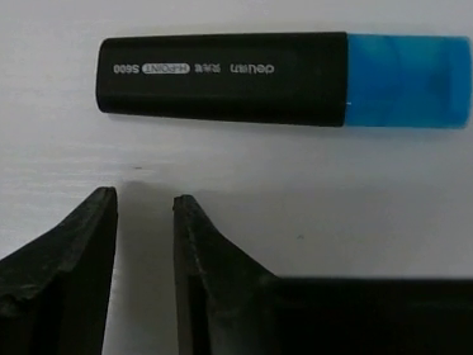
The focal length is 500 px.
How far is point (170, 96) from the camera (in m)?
0.147
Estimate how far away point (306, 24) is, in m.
0.153
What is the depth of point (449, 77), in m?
0.131
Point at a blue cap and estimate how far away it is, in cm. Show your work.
Pixel: (408, 81)
Edge pixels: (347, 79), (470, 83)
Apparent size = sqrt((470 - 347)^2 + (83 - 79)^2) = 123 px
True size ≈ 3.2 cm
Depth = focal length * true size / apparent size = 500 * 3.2 / 123 = 13.0 cm
